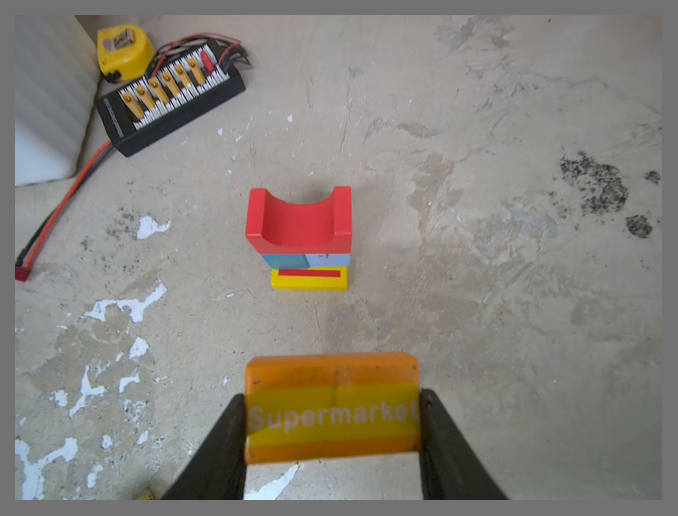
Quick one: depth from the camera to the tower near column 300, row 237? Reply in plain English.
From the look of it, the tower near column 300, row 237 is 16 cm from the camera.
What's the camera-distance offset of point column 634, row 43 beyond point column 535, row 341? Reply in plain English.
How much farther point column 634, row 43 is than point column 535, row 341 from the camera: 9 cm.
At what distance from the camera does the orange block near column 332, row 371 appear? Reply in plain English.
The z-distance from the camera to the orange block near column 332, row 371 is 9 cm.
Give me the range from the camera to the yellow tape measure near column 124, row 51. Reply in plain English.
In this image, the depth of the yellow tape measure near column 124, row 51 is roughly 28 cm.
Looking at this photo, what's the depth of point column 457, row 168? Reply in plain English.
Relative to the camera, point column 457, row 168 sits at a depth of 25 cm.
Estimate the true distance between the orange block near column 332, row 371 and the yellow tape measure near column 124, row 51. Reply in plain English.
Straight-line distance, the orange block near column 332, row 371 to the yellow tape measure near column 124, row 51: 39 cm.
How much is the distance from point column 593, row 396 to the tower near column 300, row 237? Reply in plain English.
The 3D distance between point column 593, row 396 and the tower near column 300, row 237 comes to 22 cm.
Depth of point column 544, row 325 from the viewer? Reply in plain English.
The distance between the lens and point column 544, row 325 is 20 cm.
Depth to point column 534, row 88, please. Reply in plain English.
Looking through the camera, point column 534, row 88 is about 27 cm away.
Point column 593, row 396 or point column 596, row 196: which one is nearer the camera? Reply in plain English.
Depth-wise, of point column 593, row 396 and point column 596, row 196, the nearer is point column 593, row 396.
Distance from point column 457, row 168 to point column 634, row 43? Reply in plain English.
The 3D distance between point column 634, row 43 and point column 457, row 168 comes to 24 cm.
